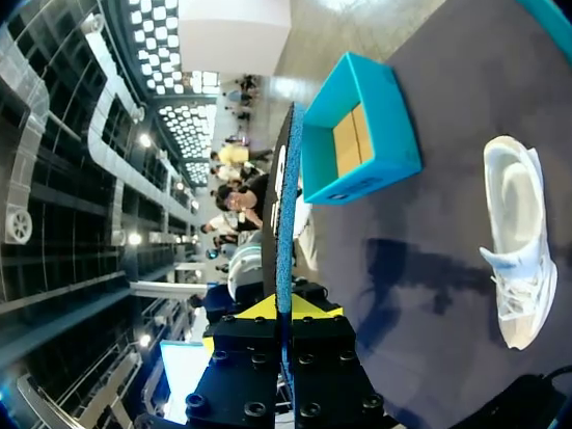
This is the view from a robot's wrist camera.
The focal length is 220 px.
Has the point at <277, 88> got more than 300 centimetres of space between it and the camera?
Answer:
yes
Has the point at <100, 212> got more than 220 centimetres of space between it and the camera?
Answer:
yes
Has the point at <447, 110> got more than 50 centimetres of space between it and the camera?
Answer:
no
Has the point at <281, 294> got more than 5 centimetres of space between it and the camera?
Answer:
yes
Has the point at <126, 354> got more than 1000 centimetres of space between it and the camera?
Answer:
no
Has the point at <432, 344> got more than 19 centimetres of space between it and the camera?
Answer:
yes
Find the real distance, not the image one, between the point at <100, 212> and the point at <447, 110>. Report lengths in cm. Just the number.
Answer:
648
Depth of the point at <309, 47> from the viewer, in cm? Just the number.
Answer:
292
